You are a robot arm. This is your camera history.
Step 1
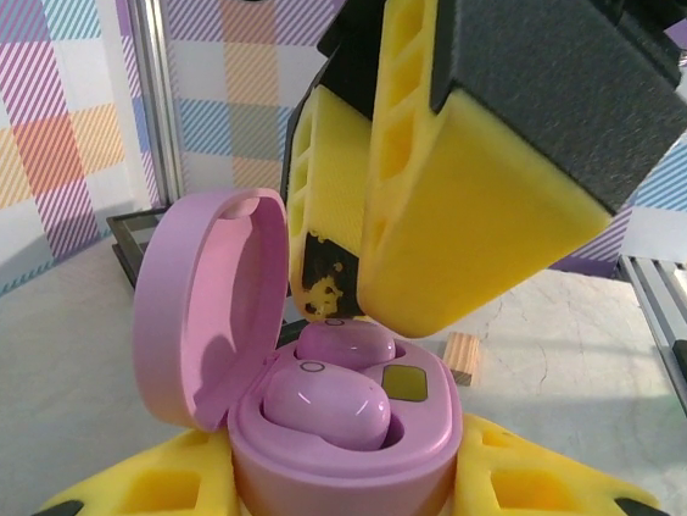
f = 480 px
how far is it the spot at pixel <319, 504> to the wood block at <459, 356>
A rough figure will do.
403 millimeters
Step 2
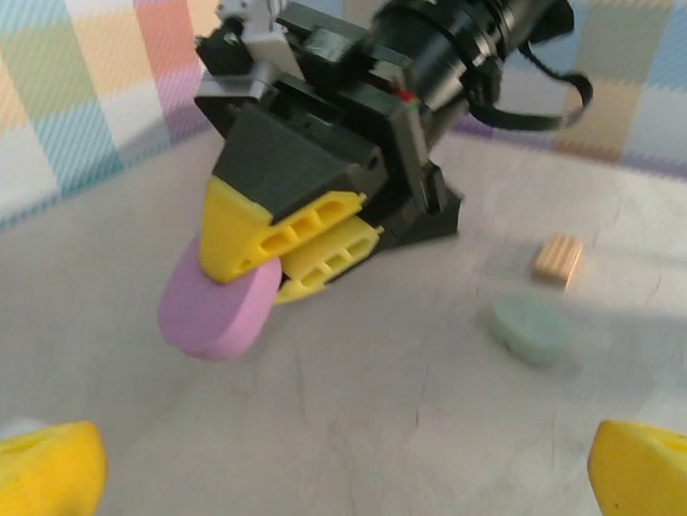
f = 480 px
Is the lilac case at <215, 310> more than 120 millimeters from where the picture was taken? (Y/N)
Y
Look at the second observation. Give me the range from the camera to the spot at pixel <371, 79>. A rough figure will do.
172 millimeters
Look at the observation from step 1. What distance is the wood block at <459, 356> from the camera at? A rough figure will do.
445 millimeters
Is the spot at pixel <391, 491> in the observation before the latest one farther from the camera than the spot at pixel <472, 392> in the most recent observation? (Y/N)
N
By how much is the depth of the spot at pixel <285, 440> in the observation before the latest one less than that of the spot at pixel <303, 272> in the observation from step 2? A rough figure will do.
138 millimeters
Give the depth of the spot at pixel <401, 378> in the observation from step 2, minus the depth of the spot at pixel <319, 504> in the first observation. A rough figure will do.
268 millimeters
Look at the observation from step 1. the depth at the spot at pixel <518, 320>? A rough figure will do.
527 millimeters
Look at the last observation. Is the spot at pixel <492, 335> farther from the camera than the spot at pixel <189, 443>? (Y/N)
Y
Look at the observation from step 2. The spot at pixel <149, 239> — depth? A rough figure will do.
477 millimeters
